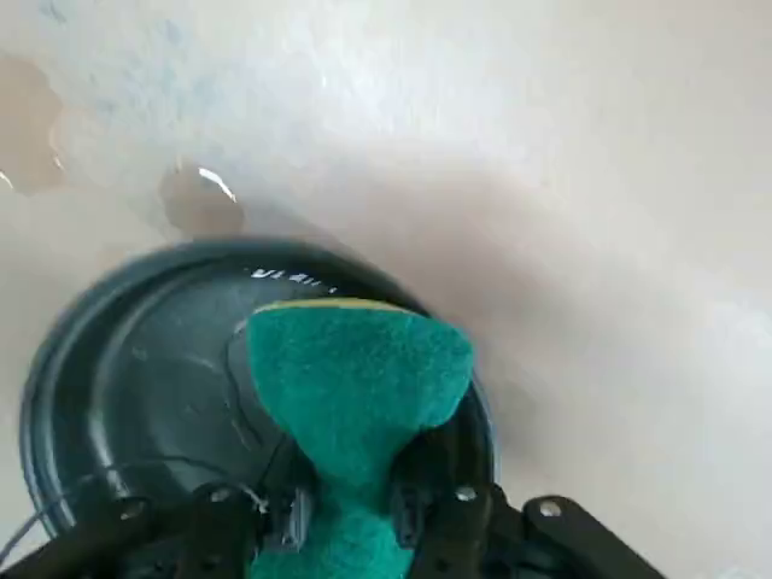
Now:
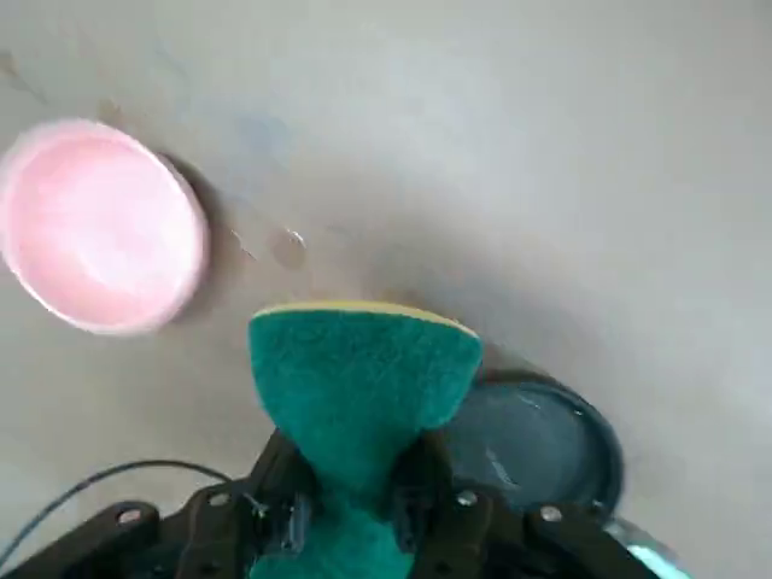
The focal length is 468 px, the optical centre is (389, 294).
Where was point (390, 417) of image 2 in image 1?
moved
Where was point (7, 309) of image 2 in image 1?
out of view
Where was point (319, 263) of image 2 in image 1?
out of view
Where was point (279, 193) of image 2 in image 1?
out of view
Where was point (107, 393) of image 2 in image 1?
out of view
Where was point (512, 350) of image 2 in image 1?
[262, 194]
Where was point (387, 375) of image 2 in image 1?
moved
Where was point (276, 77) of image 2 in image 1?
out of view
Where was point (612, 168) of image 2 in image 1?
out of view
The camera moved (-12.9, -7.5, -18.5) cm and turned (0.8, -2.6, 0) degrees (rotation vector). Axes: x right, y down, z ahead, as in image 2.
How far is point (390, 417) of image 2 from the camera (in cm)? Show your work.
Match in image 1: it moved, so can't triangulate
Estimated depth ≈ 12.2 cm
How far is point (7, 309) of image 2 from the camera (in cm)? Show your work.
Match in image 1: out of view, so can't triangulate
Estimated depth ≈ 38.1 cm
